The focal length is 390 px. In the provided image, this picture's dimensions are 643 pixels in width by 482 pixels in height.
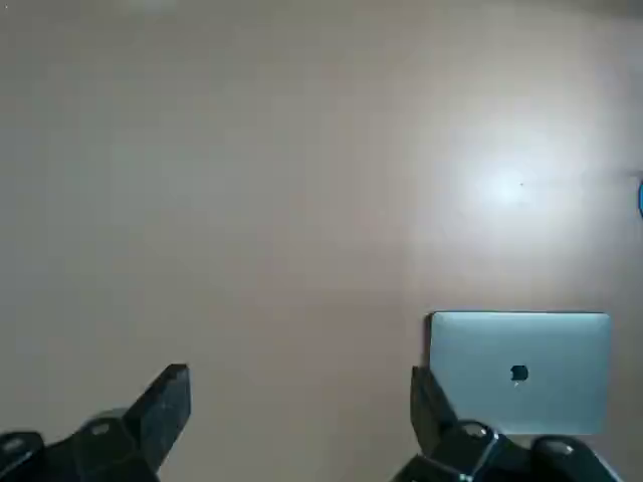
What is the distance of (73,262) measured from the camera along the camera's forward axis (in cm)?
61.6

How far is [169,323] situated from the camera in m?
0.628

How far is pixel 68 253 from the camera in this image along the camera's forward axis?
2.015 ft

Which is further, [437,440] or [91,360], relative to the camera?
[91,360]

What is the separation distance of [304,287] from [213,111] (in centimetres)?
31.0

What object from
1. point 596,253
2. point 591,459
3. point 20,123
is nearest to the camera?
point 591,459

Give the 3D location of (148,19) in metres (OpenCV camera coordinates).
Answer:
(-0.267, -0.346, 0.588)

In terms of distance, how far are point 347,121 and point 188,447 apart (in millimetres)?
594

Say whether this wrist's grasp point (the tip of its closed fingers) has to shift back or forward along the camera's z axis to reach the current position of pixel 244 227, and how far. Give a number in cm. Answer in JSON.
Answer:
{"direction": "forward", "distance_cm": 46.3}

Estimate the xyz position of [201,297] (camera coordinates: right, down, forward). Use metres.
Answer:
(-0.196, 0.082, 0.626)

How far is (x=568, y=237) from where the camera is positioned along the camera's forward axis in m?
0.635

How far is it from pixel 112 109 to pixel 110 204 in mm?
146

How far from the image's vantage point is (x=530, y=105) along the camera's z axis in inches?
24.21

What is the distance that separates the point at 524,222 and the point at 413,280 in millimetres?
205

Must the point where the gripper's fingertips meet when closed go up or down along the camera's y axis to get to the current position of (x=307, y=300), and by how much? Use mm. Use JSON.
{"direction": "down", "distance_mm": 37}

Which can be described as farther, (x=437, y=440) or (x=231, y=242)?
(x=231, y=242)

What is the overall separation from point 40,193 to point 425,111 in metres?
0.617

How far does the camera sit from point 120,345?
629mm

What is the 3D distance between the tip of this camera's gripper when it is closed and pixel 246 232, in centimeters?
48.3

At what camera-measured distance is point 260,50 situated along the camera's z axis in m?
0.597

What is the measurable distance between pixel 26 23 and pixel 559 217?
2.889 feet

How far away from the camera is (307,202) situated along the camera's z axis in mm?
618

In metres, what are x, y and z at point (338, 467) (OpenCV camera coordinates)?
(0.025, 0.374, 0.656)

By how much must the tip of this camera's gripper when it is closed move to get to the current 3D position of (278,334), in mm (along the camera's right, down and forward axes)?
(-64, 93, 479)

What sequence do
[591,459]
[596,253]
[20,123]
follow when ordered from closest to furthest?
[591,459] → [20,123] → [596,253]

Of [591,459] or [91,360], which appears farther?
[91,360]

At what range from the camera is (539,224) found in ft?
2.072
